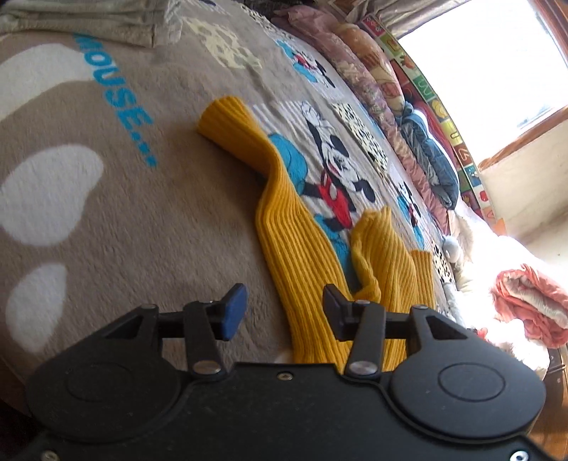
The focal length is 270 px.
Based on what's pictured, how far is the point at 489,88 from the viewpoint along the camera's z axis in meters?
1.180

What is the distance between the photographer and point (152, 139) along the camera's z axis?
184mm

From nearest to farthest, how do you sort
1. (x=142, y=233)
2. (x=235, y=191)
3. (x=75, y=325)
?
(x=75, y=325) < (x=142, y=233) < (x=235, y=191)

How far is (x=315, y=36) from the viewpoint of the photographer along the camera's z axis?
3.496 feet

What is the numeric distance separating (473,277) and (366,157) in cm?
85.6

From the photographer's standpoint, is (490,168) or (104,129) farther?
(490,168)

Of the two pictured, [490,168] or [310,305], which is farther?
[490,168]

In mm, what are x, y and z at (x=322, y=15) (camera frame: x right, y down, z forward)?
(209, -1195, 1114)

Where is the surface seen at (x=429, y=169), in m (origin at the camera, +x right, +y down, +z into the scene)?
(0.747, -0.307, 1.203)

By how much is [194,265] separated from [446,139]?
175.5 centimetres

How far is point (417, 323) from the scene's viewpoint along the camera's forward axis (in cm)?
7.8

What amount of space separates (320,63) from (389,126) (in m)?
0.458

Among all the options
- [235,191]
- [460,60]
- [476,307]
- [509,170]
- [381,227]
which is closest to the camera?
[235,191]

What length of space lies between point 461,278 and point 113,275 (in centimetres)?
131.5

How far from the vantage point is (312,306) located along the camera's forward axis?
209 millimetres

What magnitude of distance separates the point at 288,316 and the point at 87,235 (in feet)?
0.523

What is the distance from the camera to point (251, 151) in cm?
23.3

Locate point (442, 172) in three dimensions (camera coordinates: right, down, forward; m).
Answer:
(0.832, -0.298, 1.200)

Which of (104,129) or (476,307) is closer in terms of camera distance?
(104,129)

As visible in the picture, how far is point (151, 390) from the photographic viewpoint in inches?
1.87

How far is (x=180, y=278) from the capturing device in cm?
16.0

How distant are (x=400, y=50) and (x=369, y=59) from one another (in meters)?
0.417

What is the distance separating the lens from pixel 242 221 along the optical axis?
22.3 centimetres
